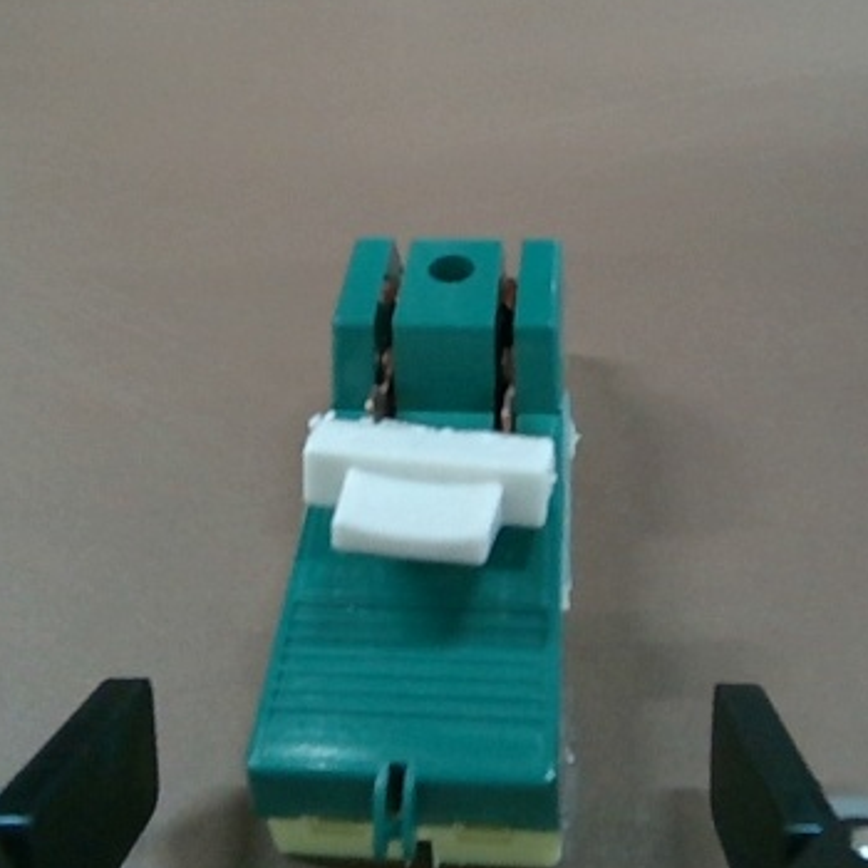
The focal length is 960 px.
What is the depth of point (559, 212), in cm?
28.1
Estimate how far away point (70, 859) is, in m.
0.121
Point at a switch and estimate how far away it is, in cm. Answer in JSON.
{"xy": [427, 626], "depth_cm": 14.4}
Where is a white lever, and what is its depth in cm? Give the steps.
Position in the image: (432, 489)
Edges: (303, 477), (546, 506)
Span in pixels = sqrt((546 - 303)**2 + (506 - 477)**2) = 245 px
Real span ~ 3.7 cm
Depth = focal length * real span / span in pixels = 960 * 3.7 / 245 = 14.5 cm
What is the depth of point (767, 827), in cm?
11.8
